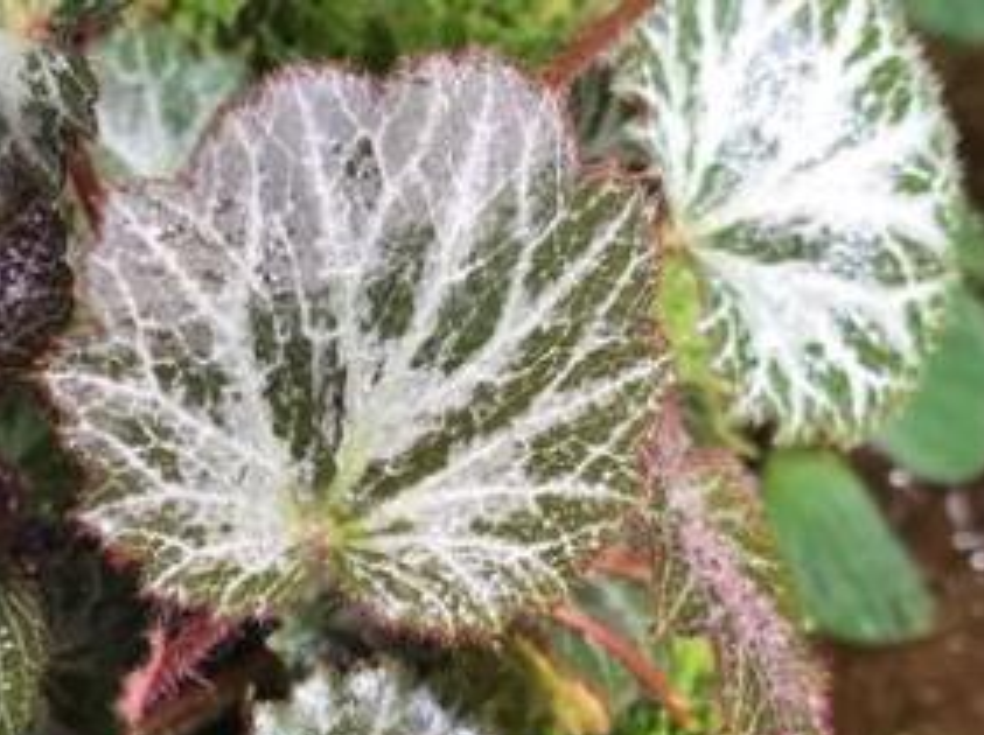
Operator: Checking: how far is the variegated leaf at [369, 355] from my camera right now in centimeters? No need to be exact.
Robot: Approximately 35 cm.
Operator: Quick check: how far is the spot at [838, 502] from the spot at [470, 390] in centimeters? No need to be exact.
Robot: Approximately 18 cm.
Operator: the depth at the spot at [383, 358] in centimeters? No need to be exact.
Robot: Approximately 35 cm.
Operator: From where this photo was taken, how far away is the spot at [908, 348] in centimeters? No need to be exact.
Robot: Approximately 41 cm.
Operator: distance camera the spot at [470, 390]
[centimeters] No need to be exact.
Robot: Approximately 35 cm.
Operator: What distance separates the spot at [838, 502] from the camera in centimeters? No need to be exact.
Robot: Approximately 52 cm.
